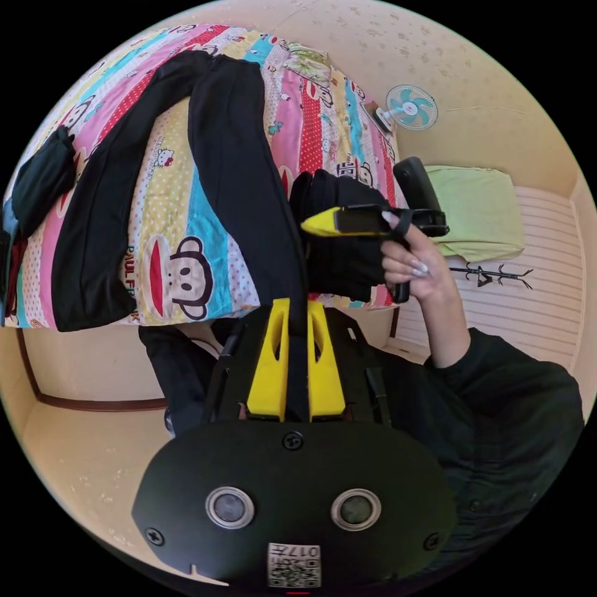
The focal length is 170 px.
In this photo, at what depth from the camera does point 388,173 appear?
0.85 m

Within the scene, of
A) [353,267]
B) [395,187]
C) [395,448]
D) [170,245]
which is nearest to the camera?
[395,448]

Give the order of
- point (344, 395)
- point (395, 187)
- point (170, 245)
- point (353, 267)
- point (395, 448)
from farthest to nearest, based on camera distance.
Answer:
point (395, 187), point (353, 267), point (170, 245), point (344, 395), point (395, 448)

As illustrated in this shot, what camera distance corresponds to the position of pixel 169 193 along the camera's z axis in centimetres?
29.6

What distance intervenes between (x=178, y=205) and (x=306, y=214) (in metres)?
0.33

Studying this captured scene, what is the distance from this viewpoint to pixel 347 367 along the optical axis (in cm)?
7.7

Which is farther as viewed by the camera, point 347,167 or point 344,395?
point 347,167

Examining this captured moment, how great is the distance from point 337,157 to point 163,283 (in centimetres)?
80.7

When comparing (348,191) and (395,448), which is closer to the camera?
(395,448)

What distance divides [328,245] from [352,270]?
9.8 cm

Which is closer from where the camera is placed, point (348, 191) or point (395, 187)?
point (348, 191)

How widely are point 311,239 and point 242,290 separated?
0.722ft

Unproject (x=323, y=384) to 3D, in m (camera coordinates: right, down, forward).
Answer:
(0.009, 0.034, 0.070)

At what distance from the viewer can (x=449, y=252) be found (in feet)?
4.79

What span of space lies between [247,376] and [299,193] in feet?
1.82

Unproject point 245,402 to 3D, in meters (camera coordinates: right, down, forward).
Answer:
(-0.023, 0.039, 0.062)

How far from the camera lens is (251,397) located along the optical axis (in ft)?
0.21

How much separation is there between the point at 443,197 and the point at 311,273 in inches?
79.30

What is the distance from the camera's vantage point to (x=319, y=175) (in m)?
0.40

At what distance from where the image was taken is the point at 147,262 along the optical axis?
0.29 metres

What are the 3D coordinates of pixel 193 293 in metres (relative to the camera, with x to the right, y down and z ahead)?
(-0.257, -0.027, 0.363)

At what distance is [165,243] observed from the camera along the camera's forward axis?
0.32 m

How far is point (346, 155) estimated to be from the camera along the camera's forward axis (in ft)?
2.06
